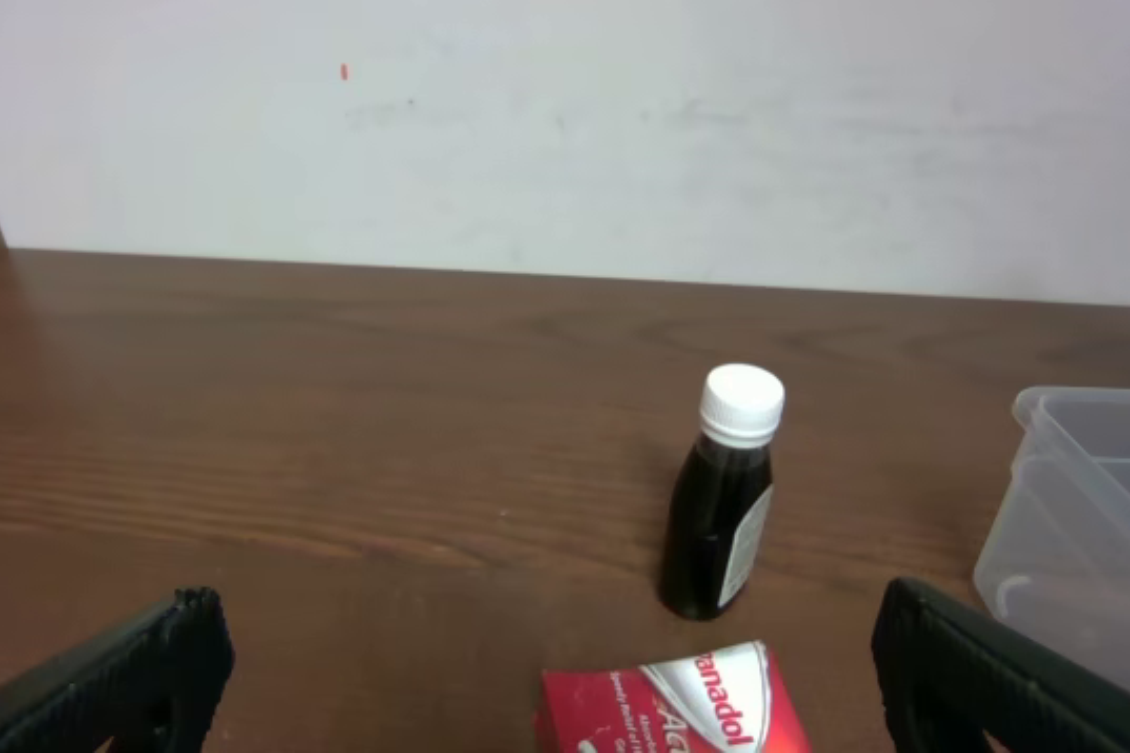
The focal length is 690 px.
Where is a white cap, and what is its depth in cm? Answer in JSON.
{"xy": [743, 392], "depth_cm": 25.6}
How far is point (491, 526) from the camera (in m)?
0.349
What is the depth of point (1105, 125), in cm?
49.9
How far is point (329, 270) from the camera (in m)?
0.626
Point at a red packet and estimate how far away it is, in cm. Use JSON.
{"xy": [695, 703], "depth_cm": 22.9}
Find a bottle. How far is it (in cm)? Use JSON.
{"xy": [724, 486], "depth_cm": 26.8}
